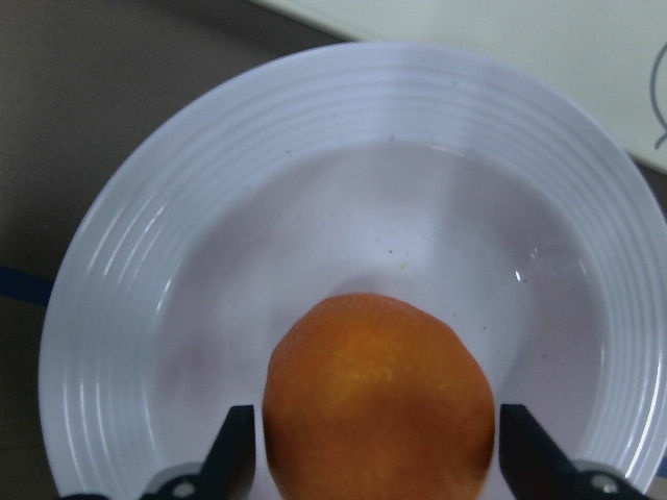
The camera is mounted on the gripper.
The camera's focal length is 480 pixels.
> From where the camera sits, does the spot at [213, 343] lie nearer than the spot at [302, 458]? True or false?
False.
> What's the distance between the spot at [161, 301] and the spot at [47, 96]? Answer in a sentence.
The straight-line distance between the spot at [161, 301] and the spot at [47, 96] is 8.3 centimetres.
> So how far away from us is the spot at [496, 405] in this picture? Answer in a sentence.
Along the camera's viewing axis, the spot at [496, 405] is 20.2 centimetres out.
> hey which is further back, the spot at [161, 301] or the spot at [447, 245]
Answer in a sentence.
For the spot at [161, 301] versus the spot at [447, 245], the deeper object is the spot at [447, 245].
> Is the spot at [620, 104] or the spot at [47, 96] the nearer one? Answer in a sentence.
Of the spot at [47, 96] and the spot at [620, 104], the one nearer the lens is the spot at [47, 96].
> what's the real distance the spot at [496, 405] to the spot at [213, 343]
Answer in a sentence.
As the crow flies, the spot at [496, 405] to the spot at [213, 343] is 11.9 centimetres.
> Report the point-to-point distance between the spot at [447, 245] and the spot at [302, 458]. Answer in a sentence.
The real-world distance between the spot at [447, 245] and the spot at [302, 458] is approximately 9.6 centimetres.
